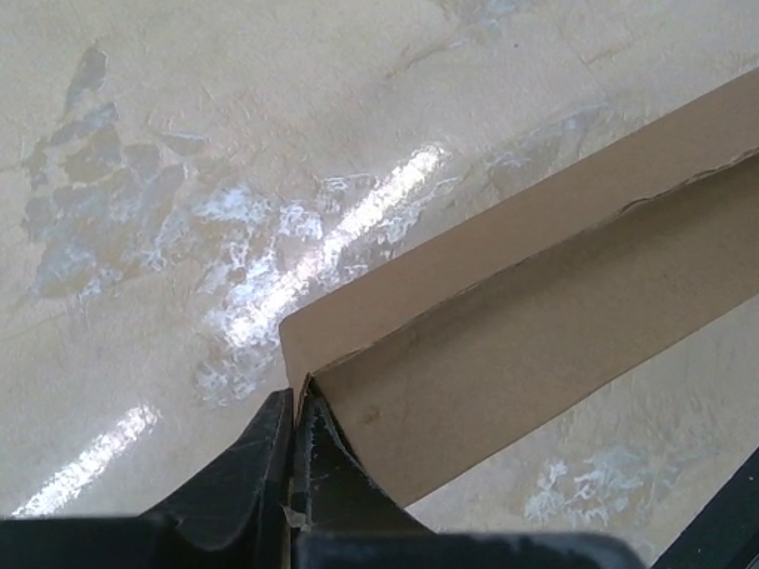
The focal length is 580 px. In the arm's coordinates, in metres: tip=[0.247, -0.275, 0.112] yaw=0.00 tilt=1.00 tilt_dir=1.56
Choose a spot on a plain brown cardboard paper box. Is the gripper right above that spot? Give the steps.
Plain brown cardboard paper box: at (466, 343)
Going straight down, the gripper lands at: (303, 406)
Offset right in the picture ≈ 0.044 m
Offset up in the picture ≈ 0.017 m
Picture right, in the arm's axes = (cos(yaw), sin(yaw)) = (cos(0.00), sin(0.00)) = (1.000, 0.000)
Picture up, in the arm's axes = (-sin(yaw), cos(yaw)) = (0.000, 1.000)
Move = offset right × picture right + offset up × picture up = 0.044 × (1.000, 0.000) + 0.017 × (0.000, 1.000) = (0.044, 0.017) m
Goal = tip + move = (0.247, -0.275) + (0.044, 0.017) = (0.291, -0.258) m
Length of the move = √(0.044² + 0.017²) = 0.047 m
Lined up (within 0.02 m)? 0.047 ≥ 0.02, so no
